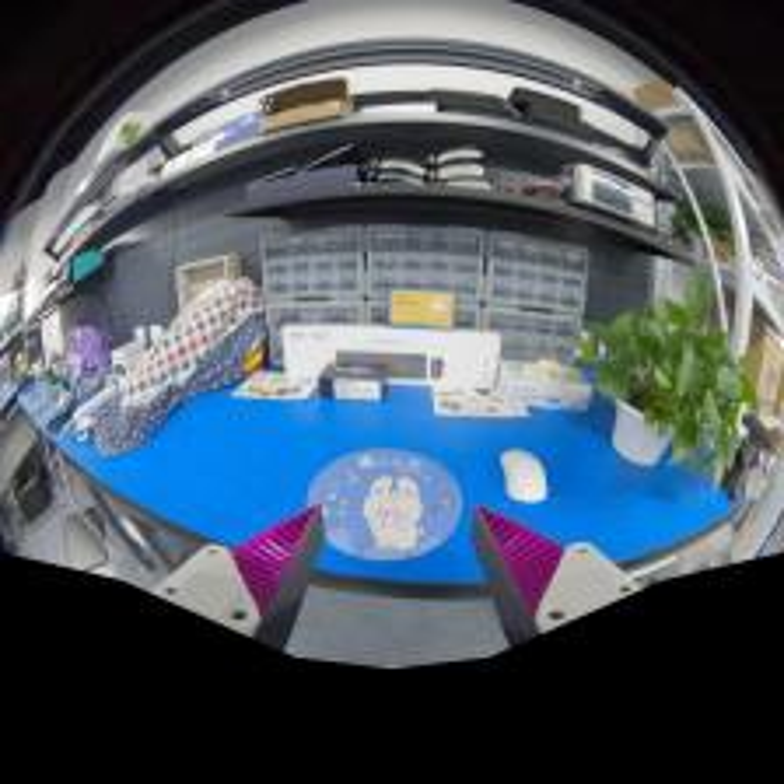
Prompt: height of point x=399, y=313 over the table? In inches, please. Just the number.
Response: 6.9

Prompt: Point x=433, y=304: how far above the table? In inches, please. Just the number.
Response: 7.8

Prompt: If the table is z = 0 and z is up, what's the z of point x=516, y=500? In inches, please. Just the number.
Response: 0.0

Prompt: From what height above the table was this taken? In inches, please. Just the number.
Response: 12.2

